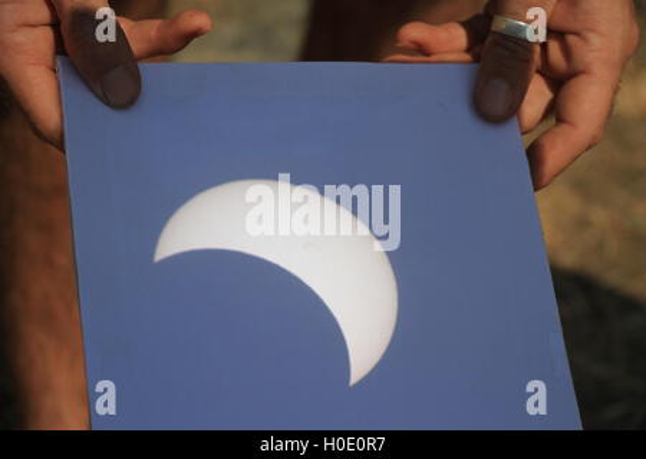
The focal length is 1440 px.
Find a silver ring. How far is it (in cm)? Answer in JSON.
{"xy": [513, 29], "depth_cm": 65.7}
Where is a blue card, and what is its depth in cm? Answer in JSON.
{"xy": [310, 253], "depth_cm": 59.1}
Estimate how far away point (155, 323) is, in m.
0.572
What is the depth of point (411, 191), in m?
0.600
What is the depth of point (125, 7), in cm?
83.4
